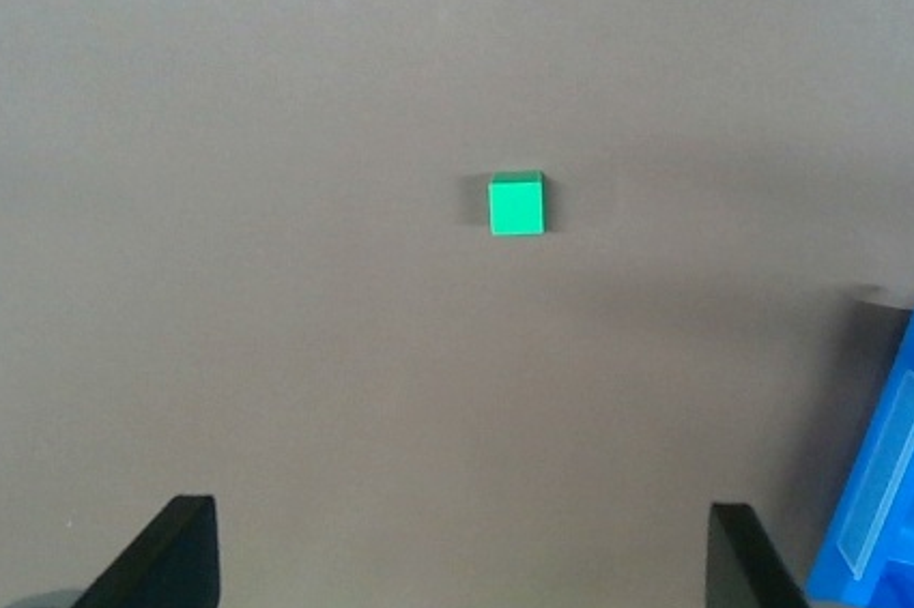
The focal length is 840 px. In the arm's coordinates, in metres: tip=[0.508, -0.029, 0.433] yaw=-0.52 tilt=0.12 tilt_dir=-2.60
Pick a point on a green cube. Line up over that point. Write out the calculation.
Green cube: at (517, 190)
Spot straight below the gripper: (536, 219)
Offset right in the picture ~ -0.013 m
Offset up in the picture ~ 0.019 m
Picture right, in the arm's axes = (cos(yaw), sin(yaw)) = (cos(-0.52), sin(-0.52)) = (0.868, -0.497)
Picture up, in the arm's axes = (-sin(yaw), cos(yaw)) = (0.497, 0.868)
Move = offset right * picture right + offset up * picture up = -0.013 * (0.868, -0.497) + 0.019 * (0.497, 0.868) = (-0.002, 0.023) m
Goal = tip + move = (0.508, -0.029) + (-0.002, 0.023) = (0.506, -0.006) m
Length of the move = sqrt((-0.002)**2 + 0.023**2) = 0.023 m
Lined up before the move (within 0.02 m)? 0.023 >= 0.02, so no
